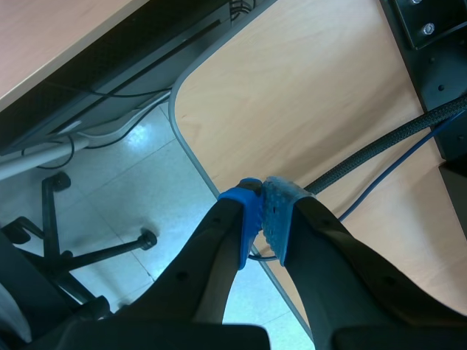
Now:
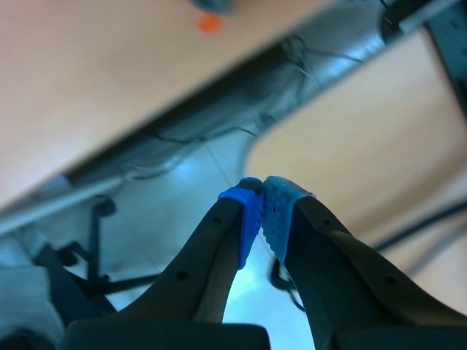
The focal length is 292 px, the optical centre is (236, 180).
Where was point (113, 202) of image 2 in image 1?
[66, 175]
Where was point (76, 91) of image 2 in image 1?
out of view
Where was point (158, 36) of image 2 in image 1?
out of view
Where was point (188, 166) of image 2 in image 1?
[143, 132]
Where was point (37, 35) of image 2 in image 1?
out of view
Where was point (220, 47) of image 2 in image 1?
out of view
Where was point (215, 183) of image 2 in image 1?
[174, 148]
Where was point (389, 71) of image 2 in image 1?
out of view
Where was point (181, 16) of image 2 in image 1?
out of view
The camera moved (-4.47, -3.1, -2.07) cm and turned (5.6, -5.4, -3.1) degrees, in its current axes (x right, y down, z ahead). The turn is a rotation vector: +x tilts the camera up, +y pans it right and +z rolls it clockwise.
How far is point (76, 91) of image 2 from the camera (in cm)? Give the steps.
In image 1: out of view, so can't triangulate
Estimated depth ≈ 34.2 cm
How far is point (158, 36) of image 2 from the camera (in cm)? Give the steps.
In image 1: out of view, so can't triangulate
Estimated depth ≈ 32.4 cm
